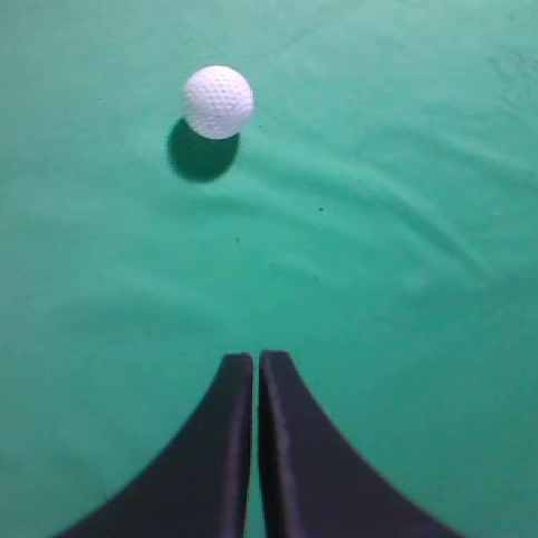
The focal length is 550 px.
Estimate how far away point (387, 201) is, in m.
0.327
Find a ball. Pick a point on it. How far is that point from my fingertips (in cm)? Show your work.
Where the fingertips would meet: at (260, 395), depth: about 12.0 cm
Ball: at (219, 94), depth: about 28.5 cm
Forward = object depth - fingertip depth = 28.5 - 12.0 = 16.5 cm
Right of the fingertips: about -1.8 cm
Down from the fingertips: about -11.2 cm
Straight-line distance = sqrt(forward^2 + right^2 + down^2) = sqrt(16.5^2 + (-1.8)^2 + (-11.2)^2) = 20.0 cm
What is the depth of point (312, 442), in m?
0.083
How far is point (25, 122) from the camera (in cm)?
31.1
